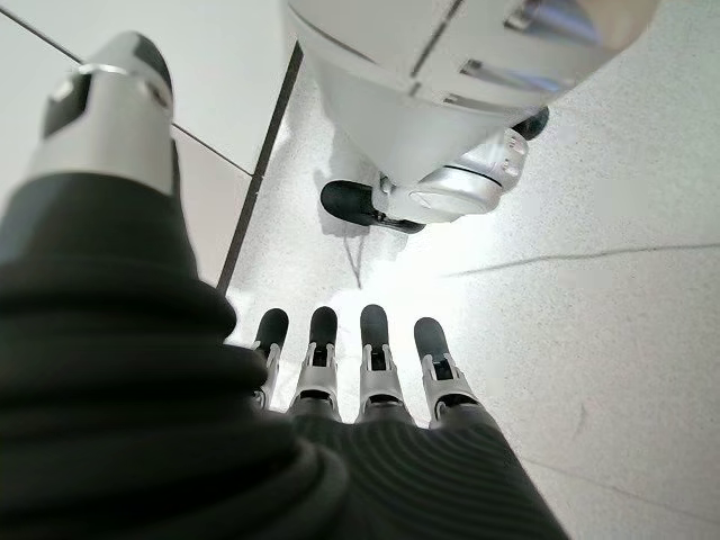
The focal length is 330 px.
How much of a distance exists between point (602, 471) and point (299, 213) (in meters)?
0.659

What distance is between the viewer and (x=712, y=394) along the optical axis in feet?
1.728

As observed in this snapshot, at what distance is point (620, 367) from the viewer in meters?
0.543

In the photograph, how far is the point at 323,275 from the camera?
553mm

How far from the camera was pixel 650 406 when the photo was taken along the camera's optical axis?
53.7 cm

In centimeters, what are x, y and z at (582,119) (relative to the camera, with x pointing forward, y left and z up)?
(54.0, -40.8, 25.1)

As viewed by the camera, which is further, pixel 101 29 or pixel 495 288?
pixel 495 288

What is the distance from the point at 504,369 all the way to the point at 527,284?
0.481 feet

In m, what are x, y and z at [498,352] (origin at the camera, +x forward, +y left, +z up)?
(0.554, -0.277, -0.131)

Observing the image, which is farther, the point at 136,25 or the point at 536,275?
the point at 536,275

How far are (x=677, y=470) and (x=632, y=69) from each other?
66.9cm

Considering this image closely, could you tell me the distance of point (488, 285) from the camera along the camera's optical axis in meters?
0.553

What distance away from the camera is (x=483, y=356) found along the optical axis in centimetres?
55.5

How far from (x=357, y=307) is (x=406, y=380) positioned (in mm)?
150

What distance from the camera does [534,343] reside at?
1.810 feet

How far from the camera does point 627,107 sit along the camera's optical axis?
535 millimetres

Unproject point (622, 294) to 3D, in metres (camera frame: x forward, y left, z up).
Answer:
(0.543, -0.477, -0.034)

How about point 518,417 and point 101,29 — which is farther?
point 518,417

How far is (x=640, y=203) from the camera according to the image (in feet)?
1.766

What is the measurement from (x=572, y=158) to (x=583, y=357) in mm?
328

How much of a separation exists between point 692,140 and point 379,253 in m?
0.543
